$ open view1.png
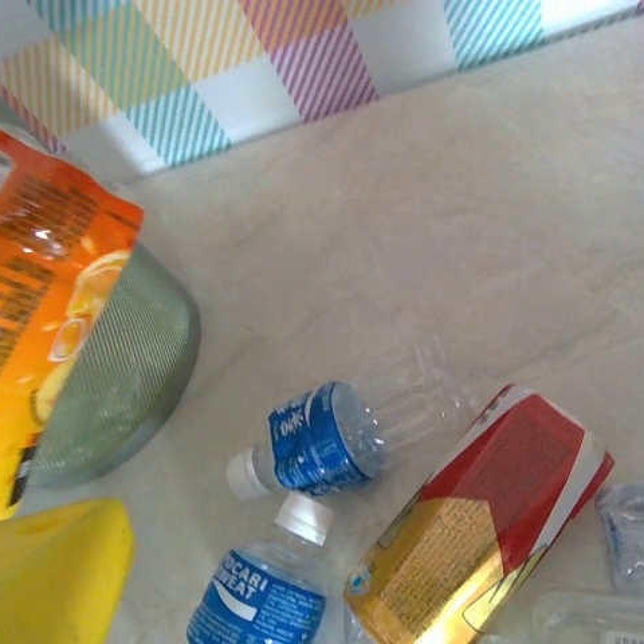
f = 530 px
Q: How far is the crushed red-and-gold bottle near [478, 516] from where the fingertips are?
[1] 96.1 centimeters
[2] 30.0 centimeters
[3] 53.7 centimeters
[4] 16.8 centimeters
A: [4]
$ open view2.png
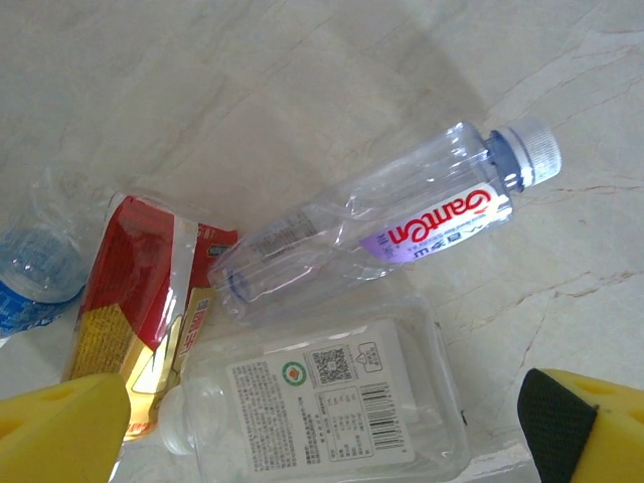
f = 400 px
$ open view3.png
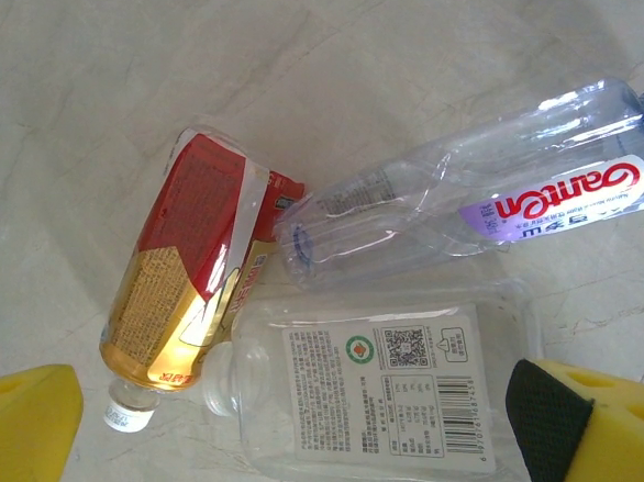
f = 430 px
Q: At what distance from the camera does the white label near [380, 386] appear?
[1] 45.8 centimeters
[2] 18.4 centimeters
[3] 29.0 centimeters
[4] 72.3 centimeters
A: [2]
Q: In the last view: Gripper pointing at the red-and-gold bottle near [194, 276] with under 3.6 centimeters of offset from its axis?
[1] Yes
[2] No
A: [2]
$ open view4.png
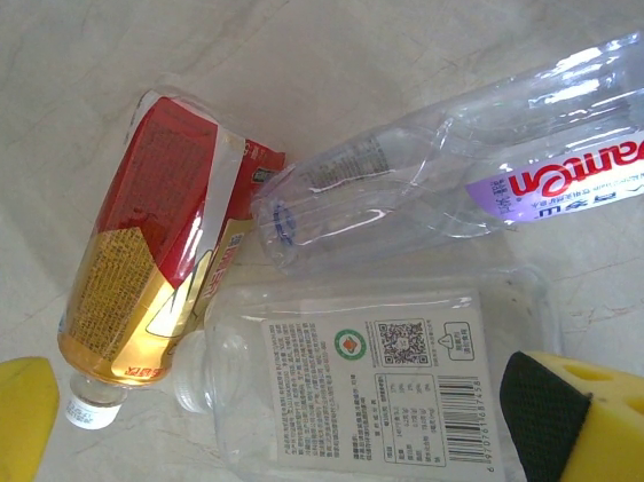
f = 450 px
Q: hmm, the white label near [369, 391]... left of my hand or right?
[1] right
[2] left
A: [1]
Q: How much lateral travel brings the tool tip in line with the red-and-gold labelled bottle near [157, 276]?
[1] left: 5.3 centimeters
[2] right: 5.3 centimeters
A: [1]
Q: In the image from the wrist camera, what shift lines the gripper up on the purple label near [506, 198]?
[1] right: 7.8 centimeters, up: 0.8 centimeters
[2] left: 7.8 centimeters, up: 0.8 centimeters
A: [1]
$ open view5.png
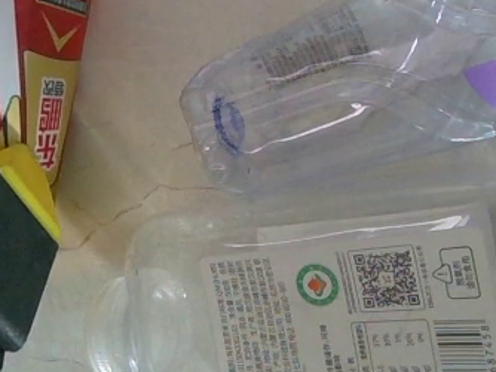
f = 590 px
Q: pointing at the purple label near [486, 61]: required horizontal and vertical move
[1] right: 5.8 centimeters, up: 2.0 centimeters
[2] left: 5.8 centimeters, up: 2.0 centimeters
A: [1]
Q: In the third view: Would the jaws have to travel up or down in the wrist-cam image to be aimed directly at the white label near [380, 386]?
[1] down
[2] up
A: [1]
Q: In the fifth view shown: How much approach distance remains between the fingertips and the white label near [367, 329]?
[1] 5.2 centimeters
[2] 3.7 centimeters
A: [1]
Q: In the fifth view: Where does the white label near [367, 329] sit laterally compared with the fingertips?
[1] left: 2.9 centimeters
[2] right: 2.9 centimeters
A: [2]
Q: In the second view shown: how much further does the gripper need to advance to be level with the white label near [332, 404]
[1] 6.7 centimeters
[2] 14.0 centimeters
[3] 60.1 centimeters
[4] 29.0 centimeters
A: [1]
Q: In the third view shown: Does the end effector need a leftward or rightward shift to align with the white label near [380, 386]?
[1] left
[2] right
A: [2]
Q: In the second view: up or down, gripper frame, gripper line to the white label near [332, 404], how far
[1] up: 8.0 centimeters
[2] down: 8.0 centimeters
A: [2]
